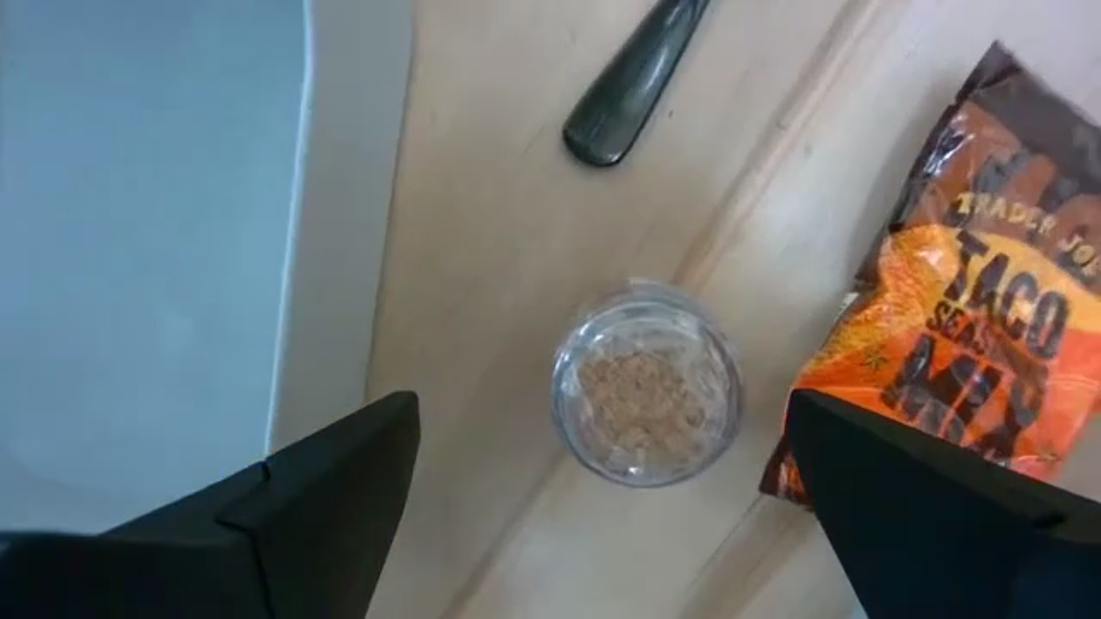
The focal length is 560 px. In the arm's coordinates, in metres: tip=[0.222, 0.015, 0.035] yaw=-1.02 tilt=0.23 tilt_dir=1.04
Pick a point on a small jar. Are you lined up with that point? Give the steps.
Small jar: at (649, 408)
Spot straight below the gripper: (606, 411)
Error right in the image ≈ 0.007 m
Error up in the image ≈ 0.002 m
Image right, in the arm's axes = (cos(yaw), sin(yaw)) = (cos(-1.02), sin(-1.02)) = (0.523, -0.852)
Image up, in the arm's axes = (-sin(yaw), cos(yaw)) = (0.852, 0.523)
Move = error right × image right + error up × image up = 0.007 × (0.523, -0.852) + 0.002 × (0.852, 0.523) = (0.005, -0.005) m
Goal = tip + move = (0.222, 0.015) + (0.005, -0.005) = (0.227, 0.010) m
Distance to move = √(0.005² + (-0.005)²) = 0.007 m
Lined up (within 0.02 m)? 0.007 < 0.02, so yes
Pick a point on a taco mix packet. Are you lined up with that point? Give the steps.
Taco mix packet: at (981, 310)
Spot straight below the gripper: (606, 411)
Error right in the image ≈ 0.091 m
Error up in the image ≈ 0.016 m
Image right, in the arm's axes = (cos(yaw), sin(yaw)) = (cos(-1.02), sin(-1.02)) = (0.523, -0.852)
Image up, in the arm's axes = (-sin(yaw), cos(yaw)) = (0.852, 0.523)
Move = error right × image right + error up × image up = 0.091 × (0.523, -0.852) + 0.016 × (0.852, 0.523) = (0.061, -0.069) m
Goal = tip + move = (0.222, 0.015) + (0.061, -0.069) = (0.283, -0.054) m
Distance to move = √(0.061² + (-0.069)²) = 0.092 m
Lined up (within 0.02 m)? 0.092 ≥ 0.02, so no
